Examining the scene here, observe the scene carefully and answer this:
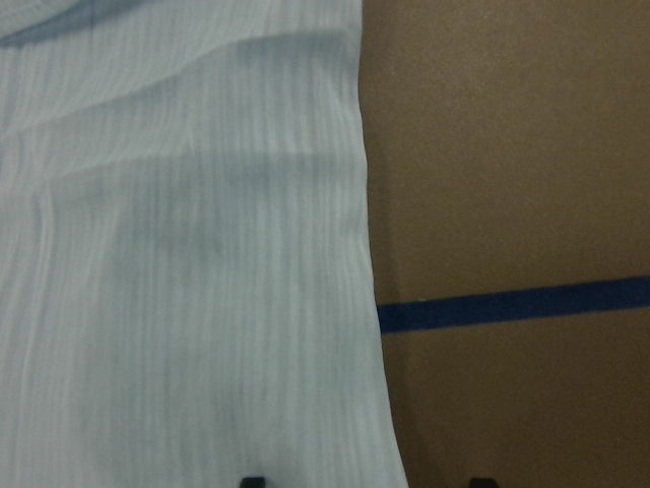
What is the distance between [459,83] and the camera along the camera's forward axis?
16.7 centimetres

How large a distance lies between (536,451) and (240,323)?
10.3 cm

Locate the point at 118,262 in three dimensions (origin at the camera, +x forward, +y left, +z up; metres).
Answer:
(0.168, 0.074, -0.007)

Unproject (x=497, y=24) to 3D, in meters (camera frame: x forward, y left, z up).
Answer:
(0.168, -0.061, 0.078)

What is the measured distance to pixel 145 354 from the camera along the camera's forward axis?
16.2cm

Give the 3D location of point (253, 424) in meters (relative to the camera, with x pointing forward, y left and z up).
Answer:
(0.155, 0.024, -0.060)

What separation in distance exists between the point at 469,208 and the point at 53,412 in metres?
0.161

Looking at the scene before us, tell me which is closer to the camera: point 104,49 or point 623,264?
point 623,264

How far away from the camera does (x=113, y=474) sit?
15.8 centimetres

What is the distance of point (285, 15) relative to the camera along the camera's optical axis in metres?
0.175

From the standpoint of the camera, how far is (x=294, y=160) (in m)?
0.168

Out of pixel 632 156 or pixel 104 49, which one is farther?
pixel 104 49

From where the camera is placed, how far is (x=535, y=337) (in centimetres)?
15.1

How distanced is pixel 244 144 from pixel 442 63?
0.077m

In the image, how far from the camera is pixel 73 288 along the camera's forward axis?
0.171m

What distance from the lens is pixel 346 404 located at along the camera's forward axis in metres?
0.154

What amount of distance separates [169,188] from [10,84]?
0.300ft

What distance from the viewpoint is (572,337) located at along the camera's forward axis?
15.0 cm

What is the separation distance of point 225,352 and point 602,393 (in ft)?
0.398

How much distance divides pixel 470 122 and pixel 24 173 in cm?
17.2

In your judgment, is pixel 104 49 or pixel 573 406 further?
pixel 104 49
